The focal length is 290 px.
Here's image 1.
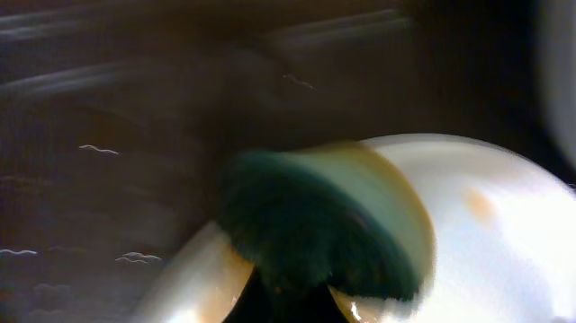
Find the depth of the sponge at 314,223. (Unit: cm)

9.2 centimeters

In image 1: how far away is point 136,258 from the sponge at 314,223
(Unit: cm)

5.8 centimeters

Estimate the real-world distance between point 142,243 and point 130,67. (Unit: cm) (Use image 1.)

5.6 centimeters

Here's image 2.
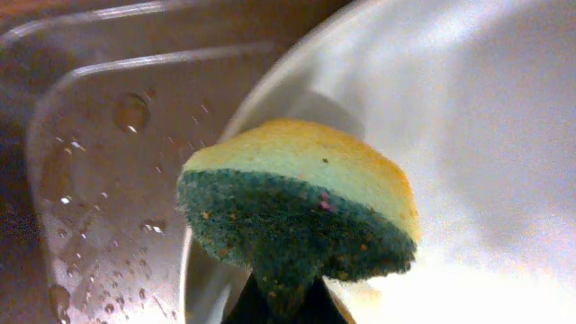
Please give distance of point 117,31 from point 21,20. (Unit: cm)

3.6 centimeters

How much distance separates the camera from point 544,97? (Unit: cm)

9.0 centimeters

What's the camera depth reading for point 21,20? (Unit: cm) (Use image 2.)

10.3 centimeters

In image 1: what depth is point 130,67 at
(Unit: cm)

8.8 centimeters

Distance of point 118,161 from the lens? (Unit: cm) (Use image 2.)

10.5 centimeters

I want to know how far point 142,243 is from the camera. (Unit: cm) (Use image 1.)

9.4 centimeters

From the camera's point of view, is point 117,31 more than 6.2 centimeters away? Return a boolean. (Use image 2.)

true

